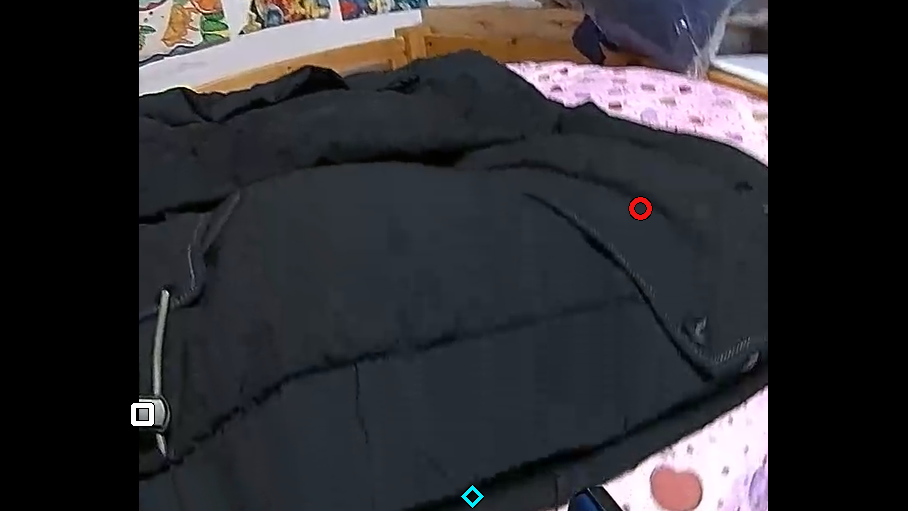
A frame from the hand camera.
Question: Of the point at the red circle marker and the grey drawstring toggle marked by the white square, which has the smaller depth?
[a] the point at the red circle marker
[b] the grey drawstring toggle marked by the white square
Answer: [b] the grey drawstring toggle marked by the white square

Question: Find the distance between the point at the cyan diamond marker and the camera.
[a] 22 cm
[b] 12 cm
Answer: [b] 12 cm

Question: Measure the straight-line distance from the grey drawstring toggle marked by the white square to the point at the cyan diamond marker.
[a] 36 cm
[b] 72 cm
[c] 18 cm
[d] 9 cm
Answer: [d] 9 cm

